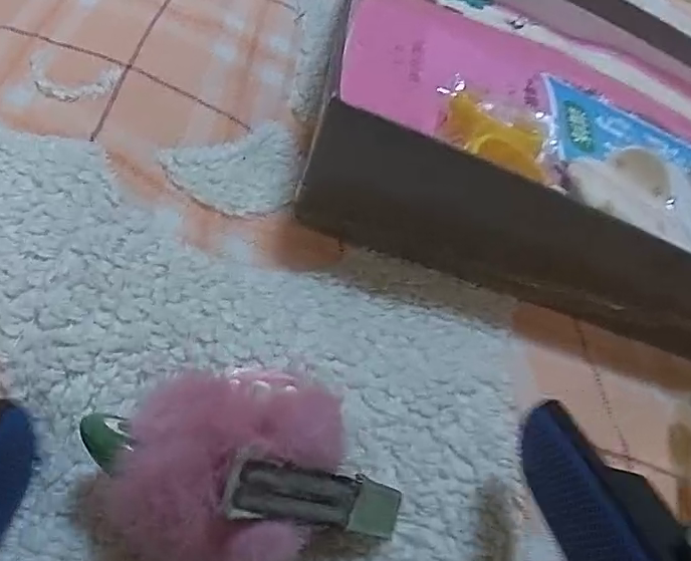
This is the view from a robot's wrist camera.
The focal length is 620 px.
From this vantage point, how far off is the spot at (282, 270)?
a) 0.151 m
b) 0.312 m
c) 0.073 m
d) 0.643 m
a
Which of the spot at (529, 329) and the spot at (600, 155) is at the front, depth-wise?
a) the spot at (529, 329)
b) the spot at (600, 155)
a
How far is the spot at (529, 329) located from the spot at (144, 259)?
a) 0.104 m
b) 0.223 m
a
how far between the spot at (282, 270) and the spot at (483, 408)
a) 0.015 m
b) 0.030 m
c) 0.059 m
c
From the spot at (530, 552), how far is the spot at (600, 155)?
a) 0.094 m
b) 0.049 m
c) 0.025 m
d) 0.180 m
d
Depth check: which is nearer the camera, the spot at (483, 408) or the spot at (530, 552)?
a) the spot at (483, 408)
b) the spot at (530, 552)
b
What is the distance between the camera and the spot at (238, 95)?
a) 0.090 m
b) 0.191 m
b
